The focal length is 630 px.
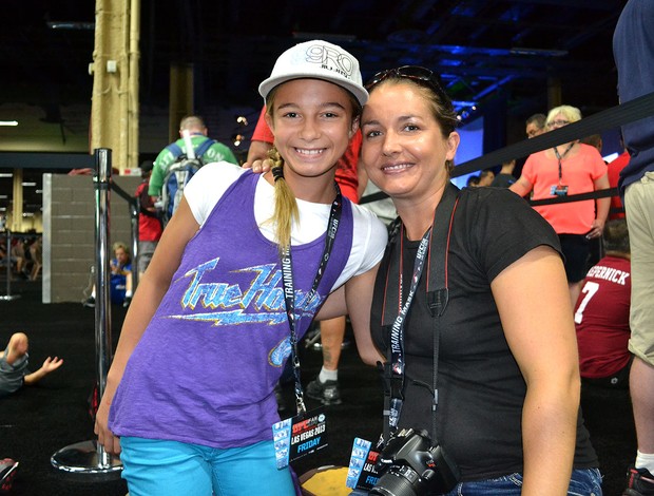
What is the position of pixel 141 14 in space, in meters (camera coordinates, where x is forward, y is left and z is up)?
(13.95, 4.10, 5.18)

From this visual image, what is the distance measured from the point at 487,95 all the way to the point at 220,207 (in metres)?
20.0

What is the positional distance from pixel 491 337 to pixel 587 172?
3.35 metres

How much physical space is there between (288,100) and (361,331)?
2.09ft

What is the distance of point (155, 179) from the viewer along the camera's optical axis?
14.5 ft

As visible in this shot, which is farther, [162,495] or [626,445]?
[626,445]

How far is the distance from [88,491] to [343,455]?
39.5 inches

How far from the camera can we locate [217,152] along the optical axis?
413 cm

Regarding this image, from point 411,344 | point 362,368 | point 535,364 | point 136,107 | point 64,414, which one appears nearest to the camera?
point 535,364

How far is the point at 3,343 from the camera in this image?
550cm

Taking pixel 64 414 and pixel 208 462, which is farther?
pixel 64 414

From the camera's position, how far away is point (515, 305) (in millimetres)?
1207

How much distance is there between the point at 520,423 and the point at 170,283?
953 mm

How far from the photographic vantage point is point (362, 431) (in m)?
2.95

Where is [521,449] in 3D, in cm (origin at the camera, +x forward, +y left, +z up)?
(127, -39, -40)

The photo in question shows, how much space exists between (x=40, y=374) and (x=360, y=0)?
40.2 feet

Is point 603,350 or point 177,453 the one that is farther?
point 603,350

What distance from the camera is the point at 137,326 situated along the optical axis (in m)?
1.63

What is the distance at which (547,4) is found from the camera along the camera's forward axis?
13.5 m

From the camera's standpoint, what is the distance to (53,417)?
3277mm

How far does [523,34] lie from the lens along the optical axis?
1540 centimetres

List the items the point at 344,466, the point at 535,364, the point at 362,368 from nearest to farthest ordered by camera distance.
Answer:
1. the point at 535,364
2. the point at 344,466
3. the point at 362,368

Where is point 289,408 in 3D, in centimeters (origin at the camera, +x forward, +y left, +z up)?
(329, 20, -84)
